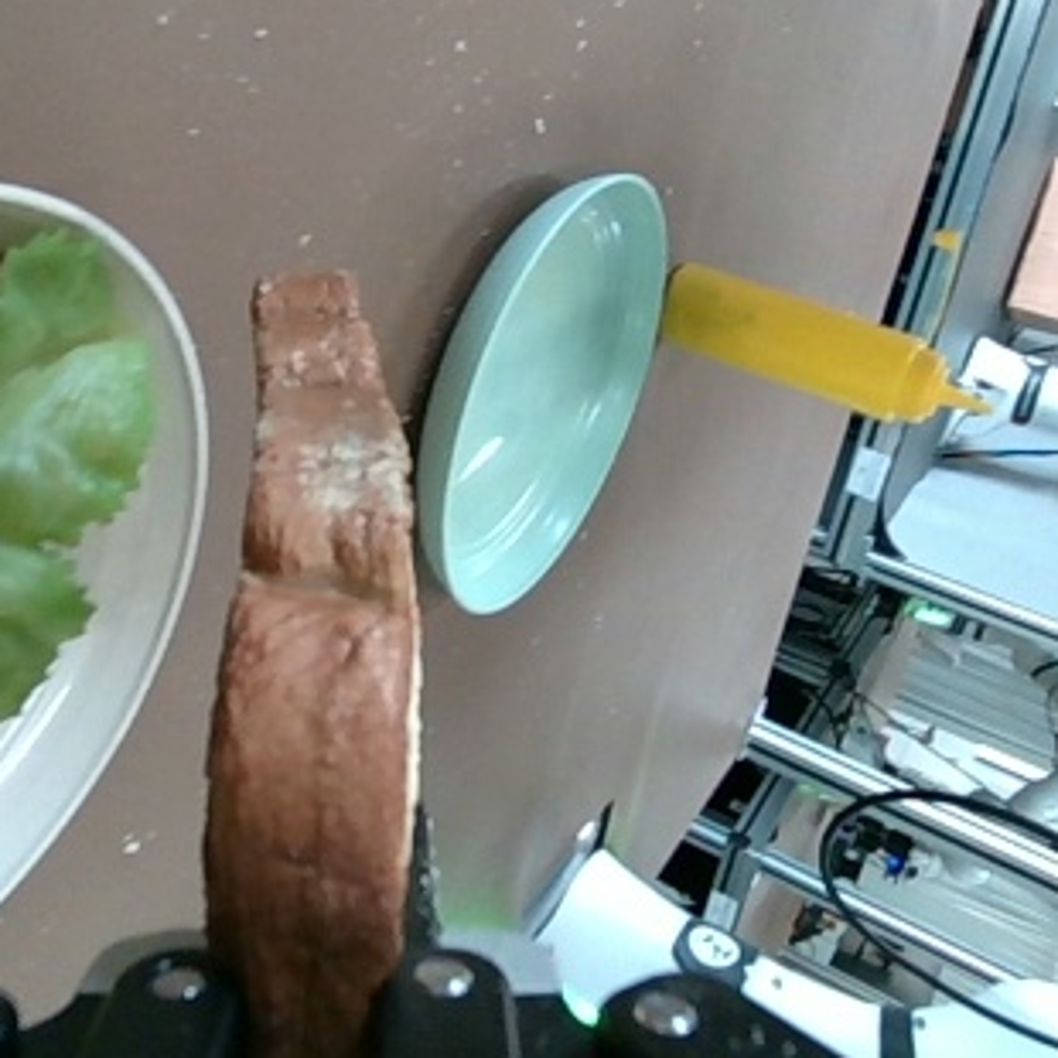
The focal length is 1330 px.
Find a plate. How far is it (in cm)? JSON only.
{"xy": [554, 342], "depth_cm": 60.4}
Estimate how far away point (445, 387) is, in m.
0.514
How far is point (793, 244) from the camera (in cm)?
98.9
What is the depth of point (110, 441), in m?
0.305
